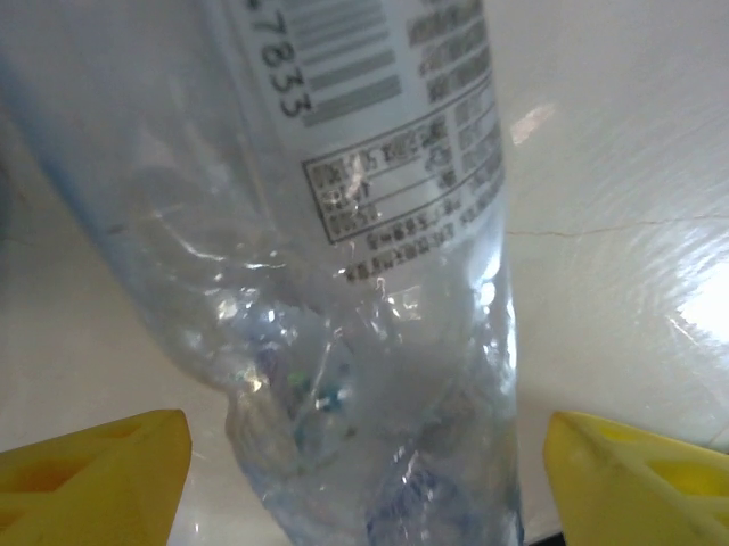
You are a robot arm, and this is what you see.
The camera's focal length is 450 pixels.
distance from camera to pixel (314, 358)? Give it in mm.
Around 109 millimeters.
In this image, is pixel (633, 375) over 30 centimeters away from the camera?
No.
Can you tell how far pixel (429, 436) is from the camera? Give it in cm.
Around 12.7 centimeters.
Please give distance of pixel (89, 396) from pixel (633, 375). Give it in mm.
Around 160 millimeters.
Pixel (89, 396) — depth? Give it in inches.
Around 5.0 inches.
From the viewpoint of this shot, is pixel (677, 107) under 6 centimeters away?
No.
